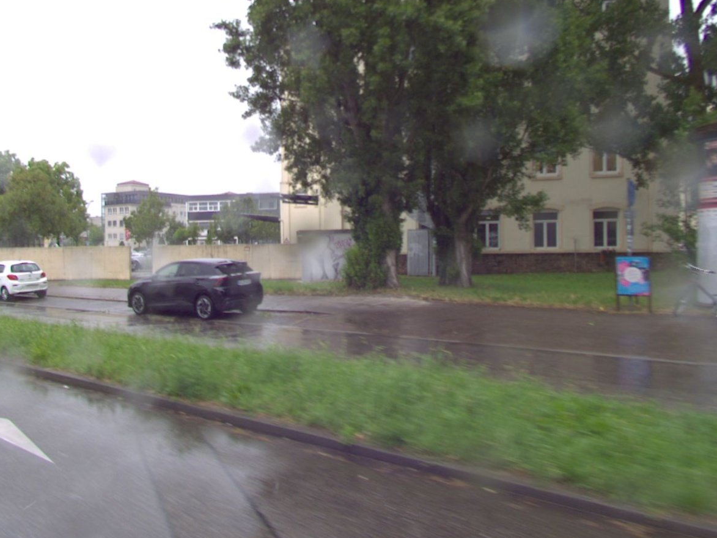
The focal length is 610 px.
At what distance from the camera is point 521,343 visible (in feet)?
37.2

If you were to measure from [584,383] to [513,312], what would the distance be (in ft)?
66.8

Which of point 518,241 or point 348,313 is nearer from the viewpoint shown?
point 348,313

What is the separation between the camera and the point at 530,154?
60.8 ft

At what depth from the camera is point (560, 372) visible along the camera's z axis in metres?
33.7

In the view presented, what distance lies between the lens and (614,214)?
33859 mm

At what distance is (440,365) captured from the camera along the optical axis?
2127 cm

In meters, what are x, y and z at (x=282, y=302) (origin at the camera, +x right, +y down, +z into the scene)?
(-2.36, 1.01, 18.79)

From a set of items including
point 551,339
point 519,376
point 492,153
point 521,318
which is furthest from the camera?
point 519,376

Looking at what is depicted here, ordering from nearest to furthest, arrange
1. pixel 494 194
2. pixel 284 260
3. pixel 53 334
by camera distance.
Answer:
pixel 53 334 → pixel 494 194 → pixel 284 260

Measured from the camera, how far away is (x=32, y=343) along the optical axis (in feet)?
27.0

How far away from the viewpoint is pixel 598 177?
33.6 meters

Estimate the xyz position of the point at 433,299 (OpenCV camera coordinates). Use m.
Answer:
(2.03, 0.81, 17.65)

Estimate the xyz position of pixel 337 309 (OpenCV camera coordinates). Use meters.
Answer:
(-0.60, 1.04, 16.51)

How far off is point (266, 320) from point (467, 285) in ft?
26.9

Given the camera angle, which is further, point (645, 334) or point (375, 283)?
point (375, 283)

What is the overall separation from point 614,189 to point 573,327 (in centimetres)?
2314

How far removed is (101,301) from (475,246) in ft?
42.8

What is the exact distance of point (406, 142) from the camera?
58.9 ft

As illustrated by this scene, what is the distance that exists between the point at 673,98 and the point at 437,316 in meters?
18.4

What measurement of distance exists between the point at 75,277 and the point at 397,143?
22.0 m

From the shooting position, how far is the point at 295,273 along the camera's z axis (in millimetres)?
31427

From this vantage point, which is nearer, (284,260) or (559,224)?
(284,260)
